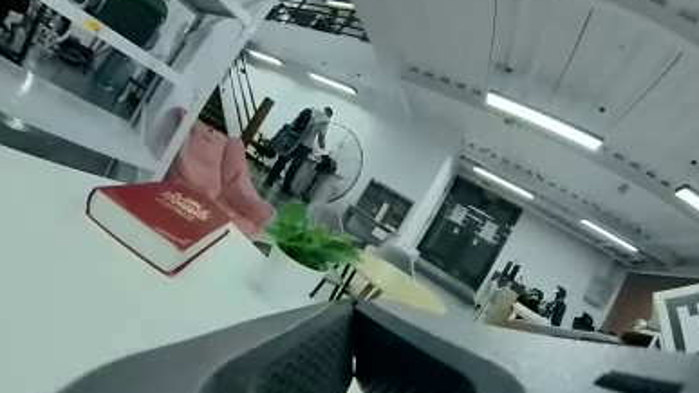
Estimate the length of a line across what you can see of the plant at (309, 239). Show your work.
Physical size ≈ 13.9 cm
Edge pixels: (277, 216), (343, 264)
Apparent size = sqrt((343 - 277)^2 + (264 - 216)^2) = 82 px
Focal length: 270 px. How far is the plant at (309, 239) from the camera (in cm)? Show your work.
Distance = focal length * physical size / apparent size = 270 * 13.9 / 82 = 45.8 cm
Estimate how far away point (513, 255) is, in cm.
433.7
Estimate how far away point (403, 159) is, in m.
4.448
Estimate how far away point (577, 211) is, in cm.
375.5
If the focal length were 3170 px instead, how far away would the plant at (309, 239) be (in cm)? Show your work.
Distance = focal length * physical size / apparent size = 3170 * 13.9 / 82 = 537.4 cm
